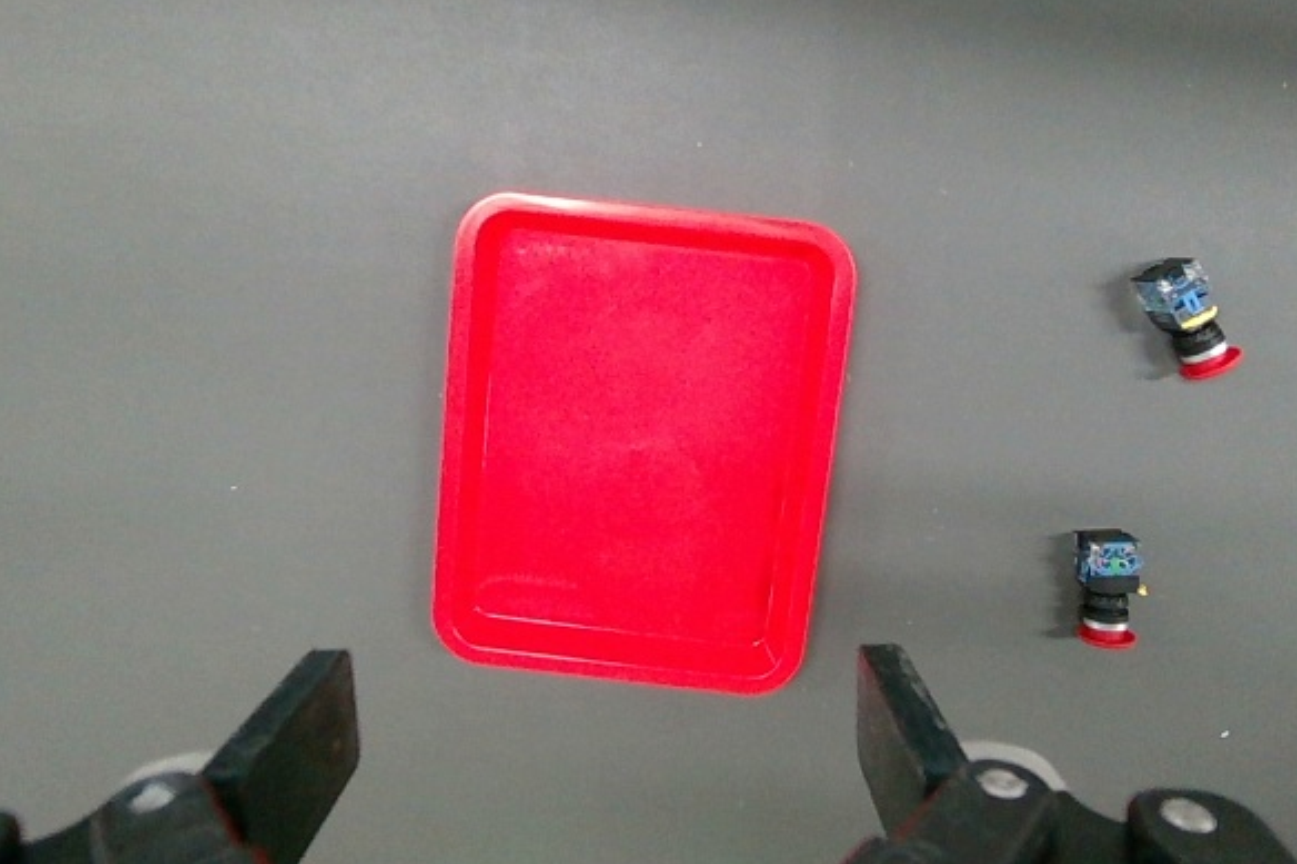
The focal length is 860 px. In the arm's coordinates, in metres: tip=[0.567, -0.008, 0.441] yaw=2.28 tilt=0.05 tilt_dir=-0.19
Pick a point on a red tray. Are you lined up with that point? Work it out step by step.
Red tray: at (645, 378)
Going straight down, the gripper lands at: (676, 389)
Gap right in the picture ≈ -0.022 m
Gap up in the picture ≈ 0.008 m
Picture right, in the arm's axes = (cos(yaw), sin(yaw)) = (cos(2.28), sin(2.28)) = (-0.651, 0.759)
Picture up, in the arm's axes = (-sin(yaw), cos(yaw)) = (-0.759, -0.651)
Move = gap right · picture right + gap up · picture up = -0.022 · (-0.651, 0.759) + 0.008 · (-0.759, -0.651) = (0.008, -0.022) m
Target = tip + move = (0.567, -0.008) + (0.008, -0.022) = (0.575, -0.030) m
Distance to move = √(0.008² + (-0.022)²) = 0.023 m
Lined up (within 0.02 m)? 0.023 ≥ 0.02, so no
